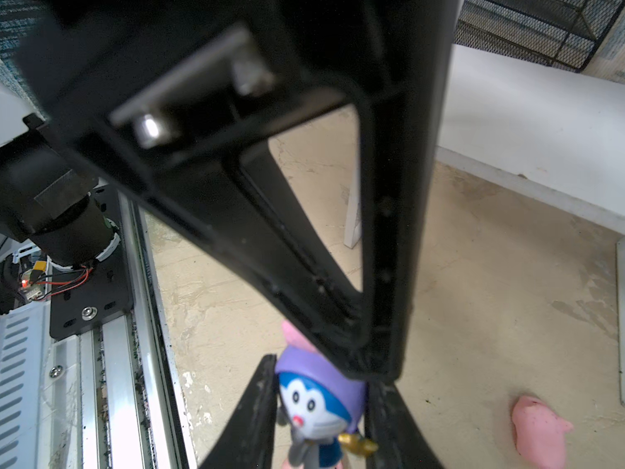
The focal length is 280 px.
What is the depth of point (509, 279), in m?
0.320
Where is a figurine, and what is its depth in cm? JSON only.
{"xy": [323, 399], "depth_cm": 7.4}
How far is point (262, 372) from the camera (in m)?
0.084
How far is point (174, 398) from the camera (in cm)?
24.8
